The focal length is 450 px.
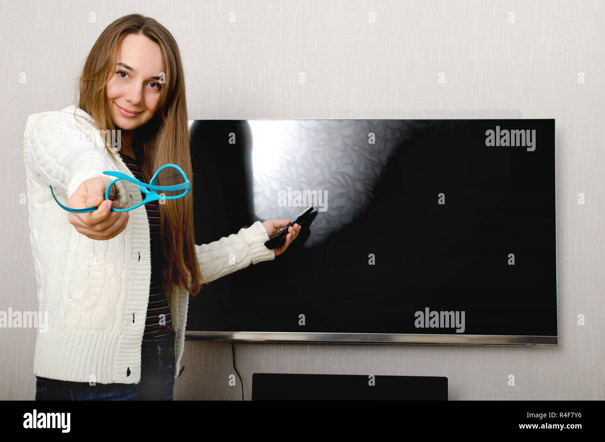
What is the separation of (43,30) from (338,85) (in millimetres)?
1179

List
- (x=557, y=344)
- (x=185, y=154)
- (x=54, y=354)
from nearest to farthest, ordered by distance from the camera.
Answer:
(x=54, y=354) → (x=185, y=154) → (x=557, y=344)

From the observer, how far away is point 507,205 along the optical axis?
1582mm

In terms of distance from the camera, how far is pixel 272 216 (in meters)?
1.62

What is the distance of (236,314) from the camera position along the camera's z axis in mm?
1602

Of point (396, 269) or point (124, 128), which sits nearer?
point (124, 128)

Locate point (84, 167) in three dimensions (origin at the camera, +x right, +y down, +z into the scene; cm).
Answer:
(-35, -9, 72)

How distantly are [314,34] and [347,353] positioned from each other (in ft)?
4.01

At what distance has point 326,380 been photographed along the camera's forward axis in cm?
155

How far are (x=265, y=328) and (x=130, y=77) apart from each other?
96cm

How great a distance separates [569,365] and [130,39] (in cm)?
177

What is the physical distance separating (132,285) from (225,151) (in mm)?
787

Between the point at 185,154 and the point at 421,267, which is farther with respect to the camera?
the point at 421,267

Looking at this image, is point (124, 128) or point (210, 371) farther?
point (210, 371)

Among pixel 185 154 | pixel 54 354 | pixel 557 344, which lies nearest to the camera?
pixel 54 354

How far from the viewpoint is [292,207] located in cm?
162

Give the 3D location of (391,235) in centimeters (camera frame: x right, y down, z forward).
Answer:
(32, 5, 159)

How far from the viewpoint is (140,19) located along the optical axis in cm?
102

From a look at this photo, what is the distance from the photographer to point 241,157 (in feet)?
5.33

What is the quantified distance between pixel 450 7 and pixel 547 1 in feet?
1.21

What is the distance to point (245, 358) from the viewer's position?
1668 mm

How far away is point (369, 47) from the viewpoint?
5.65 feet

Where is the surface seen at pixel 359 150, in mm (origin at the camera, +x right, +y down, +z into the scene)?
(206, -258, 1619)
